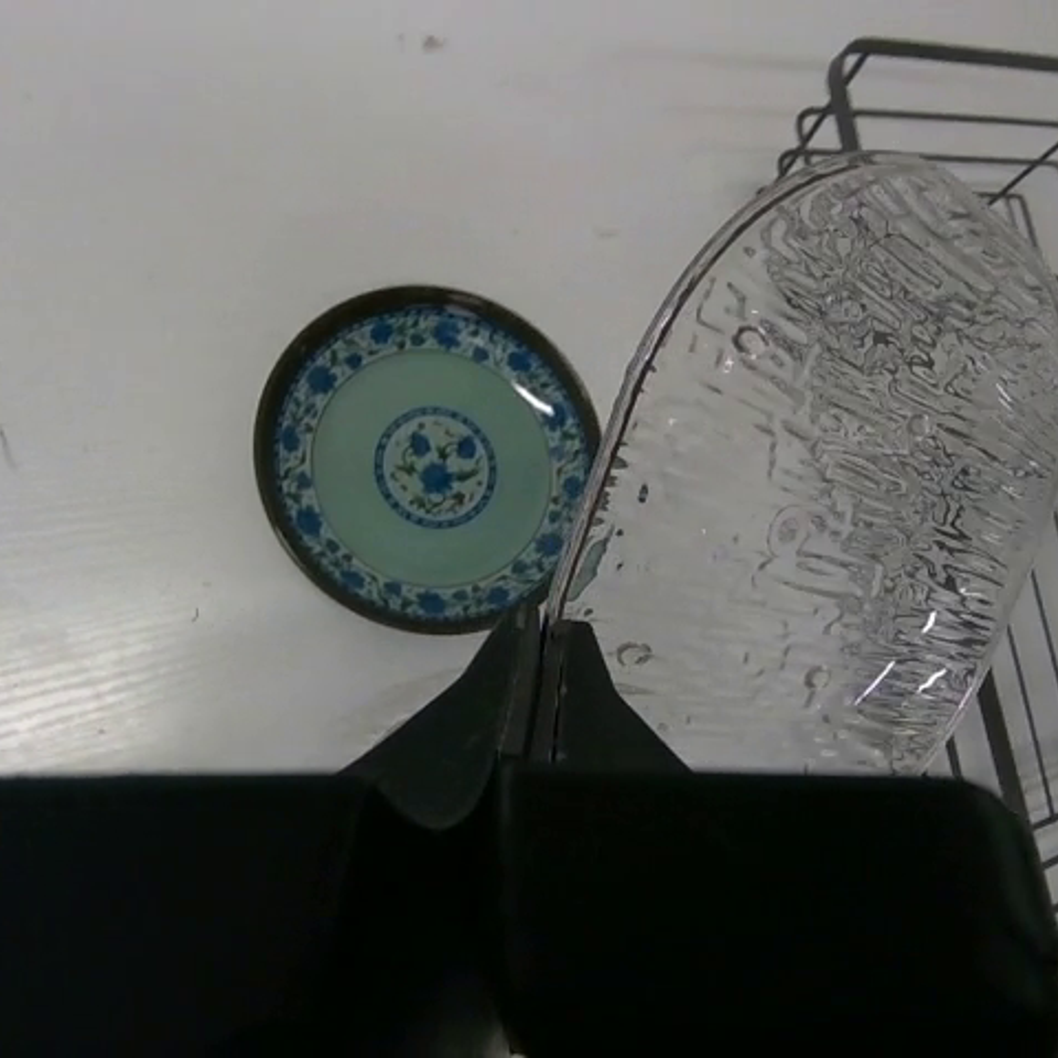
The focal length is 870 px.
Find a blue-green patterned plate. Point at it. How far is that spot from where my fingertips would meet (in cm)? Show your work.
Where the fingertips would meet: pixel (548, 634), depth ≈ 14.9 cm
Blue-green patterned plate: pixel (424, 428), depth ≈ 37.6 cm
Ahead = object depth - fingertip depth = 37.6 - 14.9 = 22.7 cm
Right of the fingertips ≈ -6.3 cm
Down from the fingertips ≈ -6.4 cm
Distance = √(ahead² + right² + down²) = √(22.7² + (-6.3)² + (-6.4)²) = 24.4 cm
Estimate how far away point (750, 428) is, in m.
0.159
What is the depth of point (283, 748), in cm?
33.5
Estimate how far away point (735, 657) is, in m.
0.177
